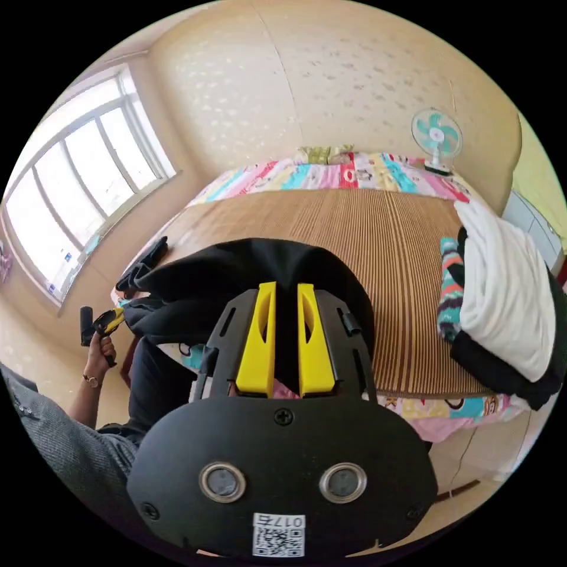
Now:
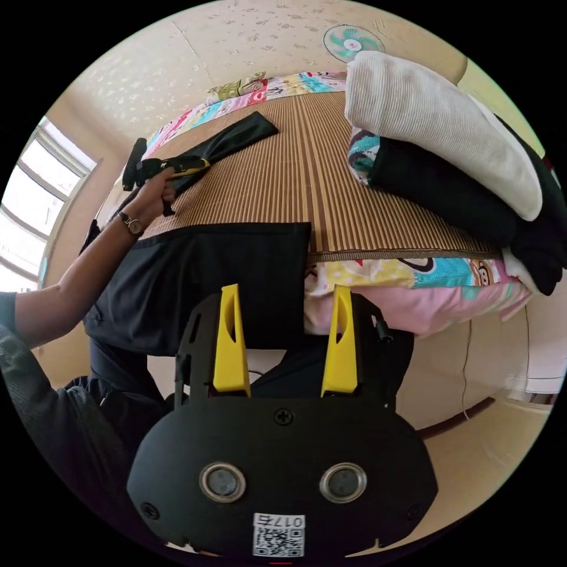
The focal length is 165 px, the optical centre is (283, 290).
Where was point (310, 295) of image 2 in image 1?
hidden
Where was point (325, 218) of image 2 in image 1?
[411, 364]
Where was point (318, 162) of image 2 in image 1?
[413, 302]
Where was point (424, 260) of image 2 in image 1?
[459, 400]
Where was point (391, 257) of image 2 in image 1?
[441, 398]
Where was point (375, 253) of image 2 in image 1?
[433, 396]
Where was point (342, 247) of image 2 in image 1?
[416, 390]
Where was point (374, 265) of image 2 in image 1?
[431, 405]
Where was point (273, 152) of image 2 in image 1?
[377, 275]
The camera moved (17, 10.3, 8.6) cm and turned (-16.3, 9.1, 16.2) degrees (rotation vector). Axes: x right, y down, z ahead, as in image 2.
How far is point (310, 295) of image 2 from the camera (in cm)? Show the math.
Match in image 1: hidden, so can't triangulate
Depth ≈ 20.9 cm
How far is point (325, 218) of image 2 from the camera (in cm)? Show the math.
Match in image 1: (411, 364)
Lens distortion: too large to triangulate
Depth ≈ 22.9 cm
